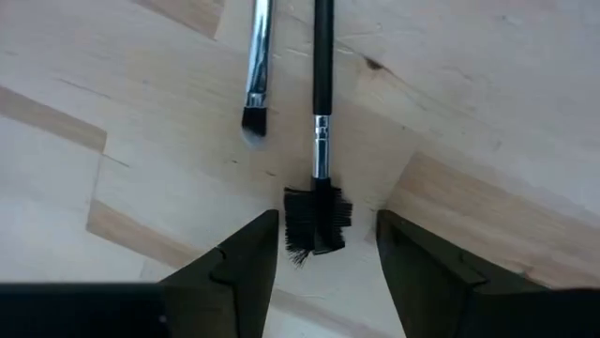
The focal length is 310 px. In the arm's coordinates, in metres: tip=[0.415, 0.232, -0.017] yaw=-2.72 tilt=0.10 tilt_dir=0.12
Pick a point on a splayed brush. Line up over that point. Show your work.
Splayed brush: at (319, 189)
Going straight down, the gripper lands at: (329, 221)
Gap right in the picture ≈ -0.004 m
Gap up in the picture ≈ 0.016 m
Picture right, in the arm's axes = (cos(yaw), sin(yaw)) = (cos(-2.72), sin(-2.72)) = (-0.912, -0.409)
Picture up, in the arm's axes = (-sin(yaw), cos(yaw)) = (0.409, -0.912)
Move = gap right × picture right + gap up × picture up = -0.004 × (-0.912, -0.409) + 0.016 × (0.409, -0.912) = (0.010, -0.013) m
New position = tip + move = (0.415, 0.232) + (0.010, -0.013) = (0.425, 0.219) m
Length of the move = √(0.010² + (-0.013)²) = 0.016 m
Lined up already (within 0.02 m)? 0.016 < 0.02, so yes
